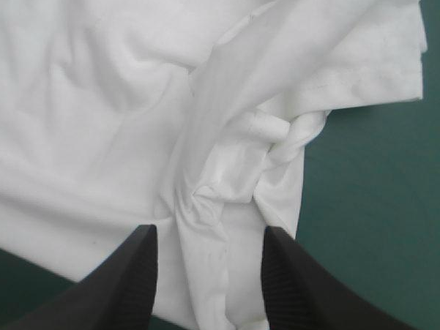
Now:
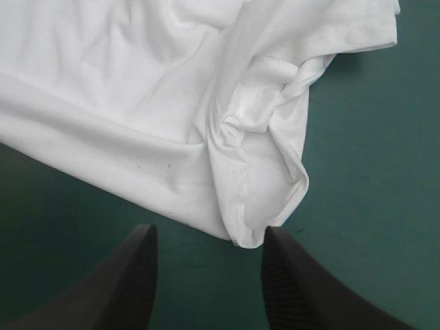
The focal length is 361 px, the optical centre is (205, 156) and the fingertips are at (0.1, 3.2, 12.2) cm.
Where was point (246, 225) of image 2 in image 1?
[227, 317]
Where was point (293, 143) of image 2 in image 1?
[285, 215]
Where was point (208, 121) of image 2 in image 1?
[176, 192]
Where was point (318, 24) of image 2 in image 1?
[317, 69]
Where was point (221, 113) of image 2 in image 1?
[191, 185]
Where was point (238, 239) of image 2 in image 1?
out of view
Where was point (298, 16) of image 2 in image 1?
[287, 69]
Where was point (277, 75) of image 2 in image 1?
[263, 135]
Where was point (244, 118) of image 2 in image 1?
[221, 188]
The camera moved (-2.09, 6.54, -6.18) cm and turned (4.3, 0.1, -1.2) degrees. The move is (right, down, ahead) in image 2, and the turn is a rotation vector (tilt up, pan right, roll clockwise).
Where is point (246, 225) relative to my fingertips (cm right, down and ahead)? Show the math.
In image 1: (227, 317)
Lens distortion: small
Corrected for the turn = (227, 317) rotated by (-4.3, -0.1, 1.2) degrees = (223, 351)
Disparity in y = 351 - 225 = 126 px
Pixels from centre = 351 - 156 = 195 px
Depth = (focal length * move down - pixels from centre * move ahead) / disparity = (361 * 6.54 - 195 * (-6.18)) / 126 = (2360.94 - (-1205.1)) / 126 = 3566.04 / 126 = 28.3 cm
Right of the camera = (x - centre x) * depth / focal length = (246 - 205) * 28.3 / 361 = 3.2 cm
Down from the camera = (y - centre y) * depth / focal length = (225 - 156) * 28.3 / 361 = 5.4 cm
From the fingertips = (right, down, depth) - fingertips = (3.2, 5.4, 28.3) - (0.1, 3.2, 12.2) = (3.1, 2.2, 16.1) cm
Would closing now pinch that exact spot? no
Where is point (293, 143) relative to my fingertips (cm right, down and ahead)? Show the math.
In image 1: (285, 215)
Lens distortion: small
Corrected for the turn = (285, 215) rotated by (-4.3, -0.1, 1.2) degrees = (284, 245)
Disparity in y = 245 - 143 = 102 px
Pixels from centre = 245 - 156 = 89 px
Depth = (focal length * move down - pixels from centre * move ahead) / disparity = (361 * 6.54 - 89 * (-6.18)) / 102 = (2360.94 - (-550.02)) / 102 = 2910.96 / 102 = 28.5 cm
Right of the camera = (x - centre x) * depth / focal length = (293 - 205) * 28.5 / 361 = 6.9 cm
Down from the camera = (y - centre y) * depth / focal length = (143 - 156) * 28.5 / 361 = -1.0 cm
From the fingertips = (right, down, depth) - fingertips = (6.9, -1.0, 28.5) - (0.1, 3.2, 12.2) = (6.8, -4.2, 16.3) cm
Would closing now pinch that exact spot? no
